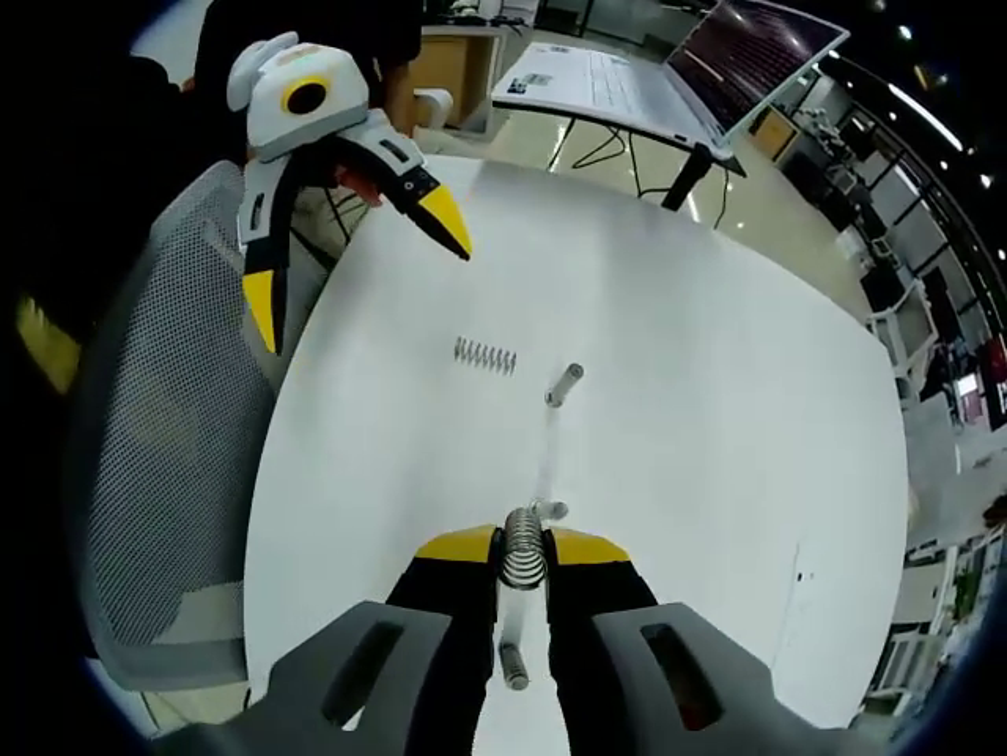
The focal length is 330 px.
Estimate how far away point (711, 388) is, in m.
0.306
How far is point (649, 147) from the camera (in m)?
1.948
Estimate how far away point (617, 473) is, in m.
0.262
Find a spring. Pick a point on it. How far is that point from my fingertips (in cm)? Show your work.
Where the fingertips would meet: pixel (526, 537), depth ~ 12.5 cm
Spring: pixel (480, 355), depth ~ 28.1 cm
Ahead = object depth - fingertip depth = 28.1 - 12.5 = 15.6 cm
Right of the fingertips ~ -3.4 cm
Down from the fingertips ~ -8.7 cm
Straight-line distance = sqrt(ahead**2 + right**2 + down**2) = sqrt(15.6**2 + (-3.4)**2 + (-8.7)**2) = 18.2 cm
